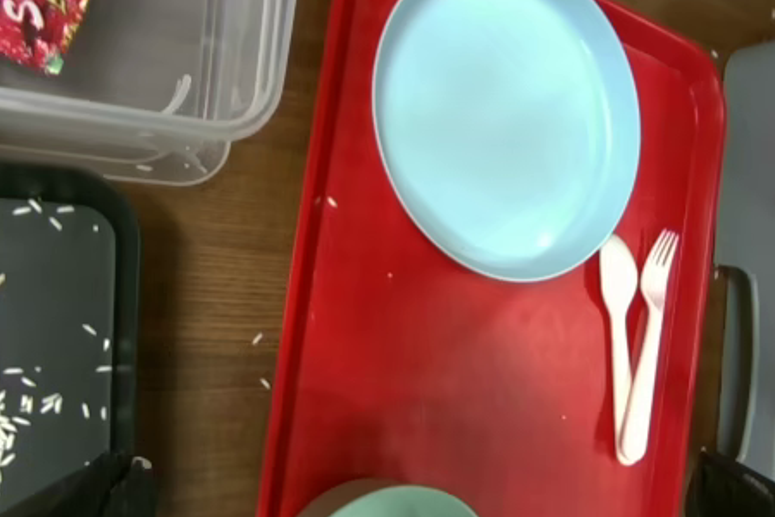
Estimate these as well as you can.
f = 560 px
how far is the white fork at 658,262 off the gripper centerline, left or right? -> 6.5 in to the right
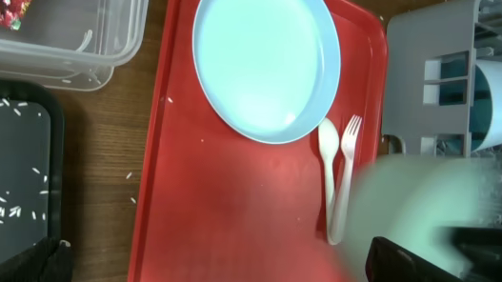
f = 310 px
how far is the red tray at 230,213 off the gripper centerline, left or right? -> 0.5 in to the right
